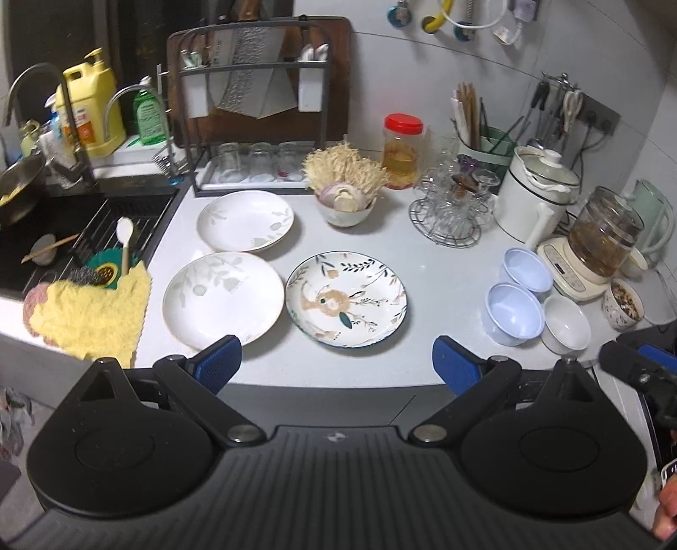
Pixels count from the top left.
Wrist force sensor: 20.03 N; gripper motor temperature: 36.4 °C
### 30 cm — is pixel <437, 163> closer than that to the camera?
No

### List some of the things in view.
There are plates, bowls, glasses, a sink, a cloth, a glass kettle, bottles and a jar with a lid.

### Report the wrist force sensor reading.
20.03 N

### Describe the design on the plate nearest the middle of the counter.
It shows a tan deer-like animal surrounded by leaves and sprigs, with a dark rim.

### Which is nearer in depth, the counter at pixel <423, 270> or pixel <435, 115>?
The counter at pixel <423, 270>

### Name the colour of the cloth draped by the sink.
Yellow

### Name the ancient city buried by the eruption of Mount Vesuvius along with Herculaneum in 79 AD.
Pompeii

